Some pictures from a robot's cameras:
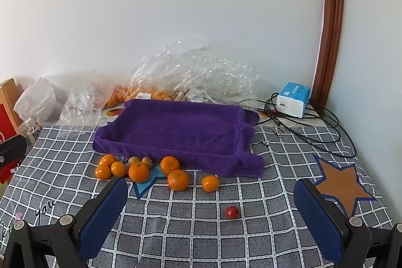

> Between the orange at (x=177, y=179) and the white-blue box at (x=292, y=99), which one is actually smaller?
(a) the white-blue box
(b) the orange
(b) the orange
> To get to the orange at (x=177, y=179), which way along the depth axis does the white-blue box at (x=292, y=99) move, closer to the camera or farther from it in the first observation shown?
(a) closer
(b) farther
(a) closer
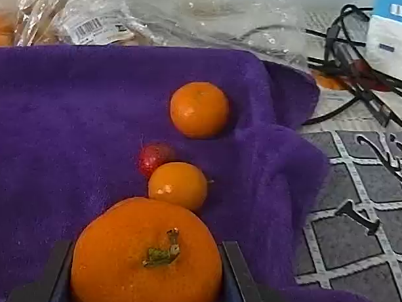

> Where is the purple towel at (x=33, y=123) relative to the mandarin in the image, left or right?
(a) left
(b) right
(a) left
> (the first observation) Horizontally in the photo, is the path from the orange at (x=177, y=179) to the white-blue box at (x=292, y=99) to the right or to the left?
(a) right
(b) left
(a) right
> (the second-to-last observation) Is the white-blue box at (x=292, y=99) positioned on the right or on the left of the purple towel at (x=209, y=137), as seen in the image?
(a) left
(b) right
(b) right
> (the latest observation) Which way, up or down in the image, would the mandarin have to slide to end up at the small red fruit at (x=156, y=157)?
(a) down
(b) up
(a) down
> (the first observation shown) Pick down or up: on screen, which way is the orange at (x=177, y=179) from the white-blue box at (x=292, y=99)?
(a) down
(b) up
(a) down
